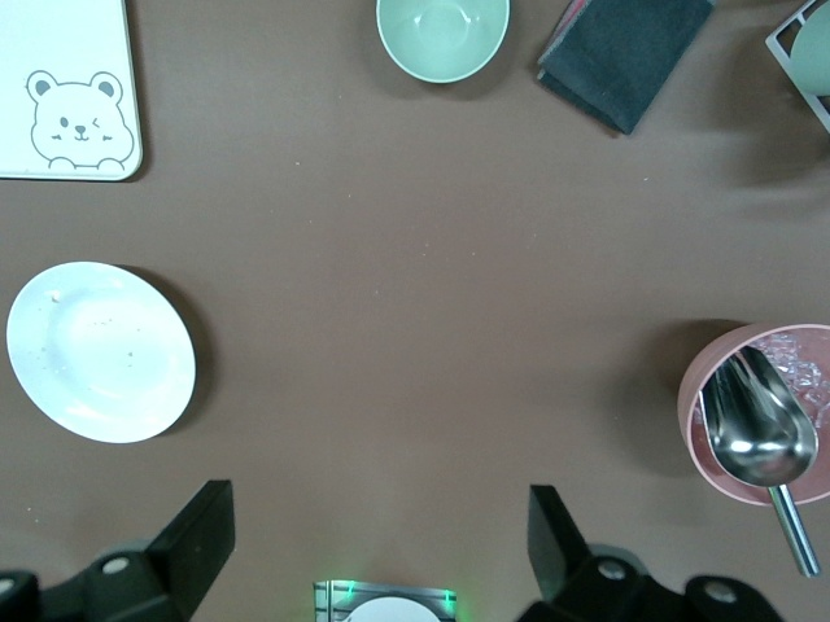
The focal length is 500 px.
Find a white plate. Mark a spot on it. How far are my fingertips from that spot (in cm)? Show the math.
Where the fingertips would meet: at (385, 495), depth ≈ 16.4 cm
White plate: at (99, 344), depth ≈ 60.9 cm
Forward = object depth - fingertip depth = 60.9 - 16.4 = 44.5 cm
Right of the fingertips ≈ -38.0 cm
Down from the fingertips ≈ -2.2 cm
Distance = √(forward² + right² + down²) = √(44.5² + (-38.0)² + (-2.2)²) = 58.6 cm
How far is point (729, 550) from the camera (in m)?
0.640
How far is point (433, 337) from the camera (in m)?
0.590
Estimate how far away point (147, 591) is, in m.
0.099
